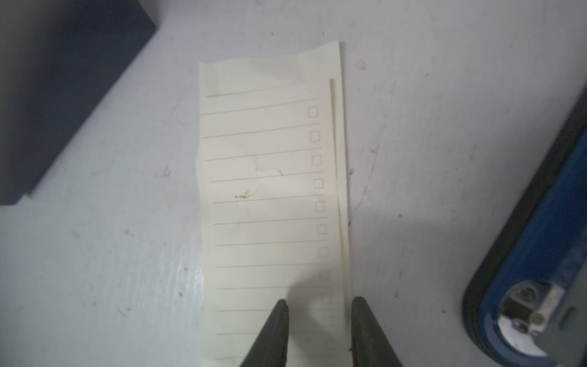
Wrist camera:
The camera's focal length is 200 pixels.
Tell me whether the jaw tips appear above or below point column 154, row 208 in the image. below
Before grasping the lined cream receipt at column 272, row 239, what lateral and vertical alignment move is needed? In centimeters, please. left: 2.0, up: 2.4
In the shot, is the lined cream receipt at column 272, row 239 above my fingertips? yes
